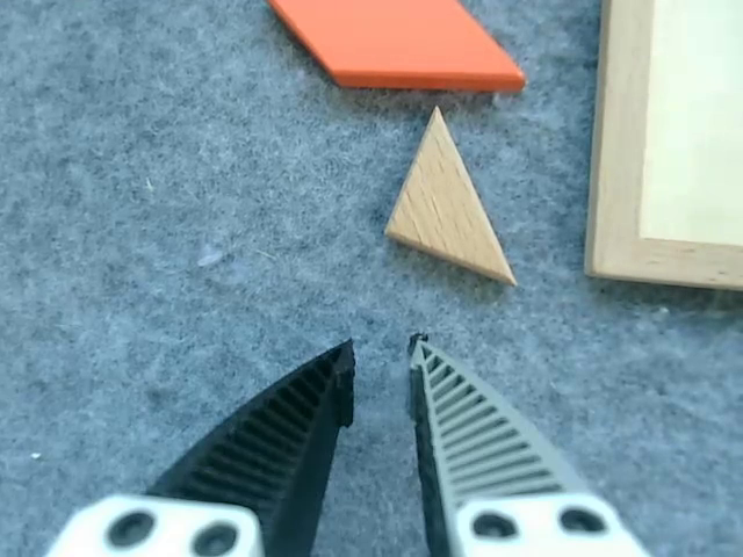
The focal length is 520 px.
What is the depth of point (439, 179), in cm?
12.9
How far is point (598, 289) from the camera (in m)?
0.130
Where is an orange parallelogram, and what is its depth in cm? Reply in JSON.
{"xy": [395, 41], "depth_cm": 13.3}
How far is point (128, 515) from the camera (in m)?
0.073
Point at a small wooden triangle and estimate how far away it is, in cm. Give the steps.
Position in the image: (448, 208)
Opposite edges: (386, 235), (476, 195)
Size in pixels = sqrt((476 - 386)^2 + (235 - 195)^2) = 98 px
Physical size: about 2.4 cm
Depth = focal length * physical size / size in pixels = 520 * 2.4 / 98 = 12.7 cm
